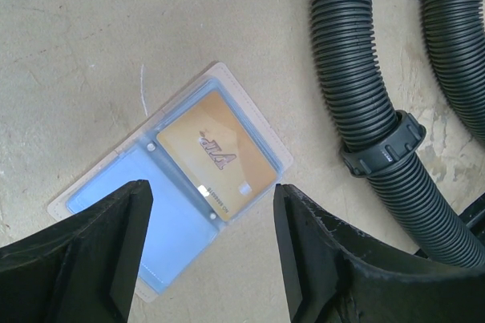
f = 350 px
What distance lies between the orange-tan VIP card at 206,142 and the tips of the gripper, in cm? 10.6 cm away.
